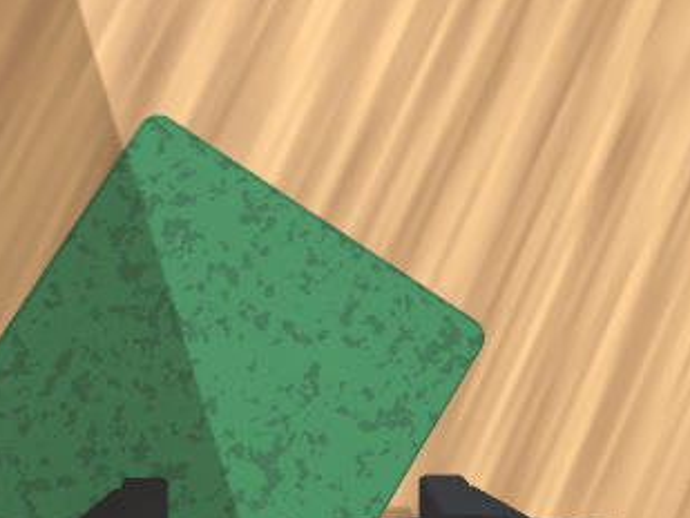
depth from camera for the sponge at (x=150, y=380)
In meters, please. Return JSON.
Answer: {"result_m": 0.131}
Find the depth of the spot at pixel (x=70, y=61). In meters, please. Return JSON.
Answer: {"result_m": 0.161}
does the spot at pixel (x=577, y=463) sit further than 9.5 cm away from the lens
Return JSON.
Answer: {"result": true}
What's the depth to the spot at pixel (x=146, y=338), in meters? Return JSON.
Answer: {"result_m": 0.131}
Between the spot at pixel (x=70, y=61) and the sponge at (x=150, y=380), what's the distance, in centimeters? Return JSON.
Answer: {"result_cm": 7.4}
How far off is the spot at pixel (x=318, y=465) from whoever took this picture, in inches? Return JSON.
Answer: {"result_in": 5.5}
